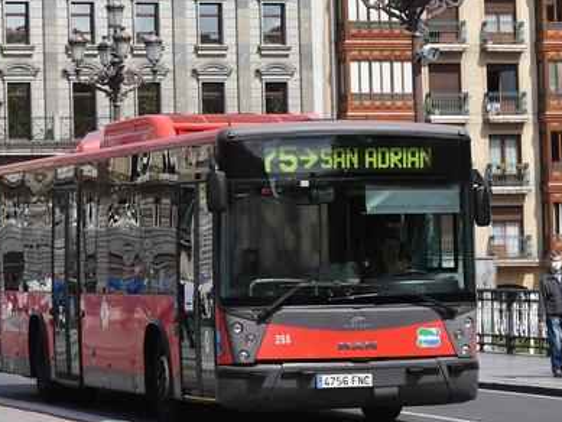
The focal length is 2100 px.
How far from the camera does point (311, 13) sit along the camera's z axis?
79.4 metres

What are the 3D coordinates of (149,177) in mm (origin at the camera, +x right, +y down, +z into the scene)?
(-1328, -344, 21274)

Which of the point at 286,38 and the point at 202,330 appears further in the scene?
the point at 286,38

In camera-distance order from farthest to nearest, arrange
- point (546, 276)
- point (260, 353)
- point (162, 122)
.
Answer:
point (546, 276), point (162, 122), point (260, 353)

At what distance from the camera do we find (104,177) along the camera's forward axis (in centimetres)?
2294

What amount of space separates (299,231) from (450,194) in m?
1.53

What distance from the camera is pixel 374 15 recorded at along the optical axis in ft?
260

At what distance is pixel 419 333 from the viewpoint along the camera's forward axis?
1908cm

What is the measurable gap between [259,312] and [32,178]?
8184mm

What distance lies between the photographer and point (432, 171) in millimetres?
19429

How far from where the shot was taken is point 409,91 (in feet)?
260

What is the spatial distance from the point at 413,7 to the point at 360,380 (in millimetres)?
12657

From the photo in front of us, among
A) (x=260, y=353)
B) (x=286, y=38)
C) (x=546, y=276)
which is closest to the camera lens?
(x=260, y=353)

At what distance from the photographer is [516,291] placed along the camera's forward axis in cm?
3681

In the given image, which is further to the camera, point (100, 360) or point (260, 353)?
point (100, 360)

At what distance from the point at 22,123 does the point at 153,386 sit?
56574 millimetres

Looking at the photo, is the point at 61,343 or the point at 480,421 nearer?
the point at 480,421

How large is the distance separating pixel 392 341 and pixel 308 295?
2.92 feet

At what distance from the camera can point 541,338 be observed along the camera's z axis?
120 feet

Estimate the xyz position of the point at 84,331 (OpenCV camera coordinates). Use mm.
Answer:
(-2221, 1364, 23864)

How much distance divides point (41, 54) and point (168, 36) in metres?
4.74

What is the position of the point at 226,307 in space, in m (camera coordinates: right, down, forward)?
(-0.49, 0.86, 18.81)

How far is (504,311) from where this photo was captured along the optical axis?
1487 inches
